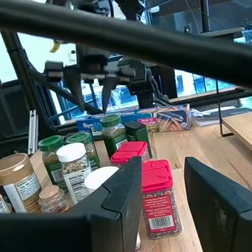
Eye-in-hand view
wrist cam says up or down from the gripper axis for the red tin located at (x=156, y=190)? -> down
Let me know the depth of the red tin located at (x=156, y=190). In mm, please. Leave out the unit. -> 268
